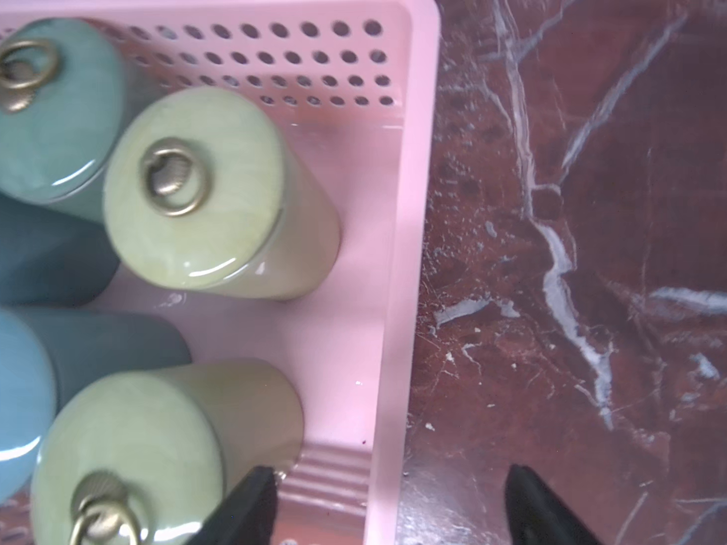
Prompt: I want a half-size crop that includes the tea canister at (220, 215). Which half do I discard, right or left?
Response: Right

Prompt: The tea canister should sit in the middle of the final image. Trimming is not allowed, only adding canvas: which side, left or right?
Response: Left

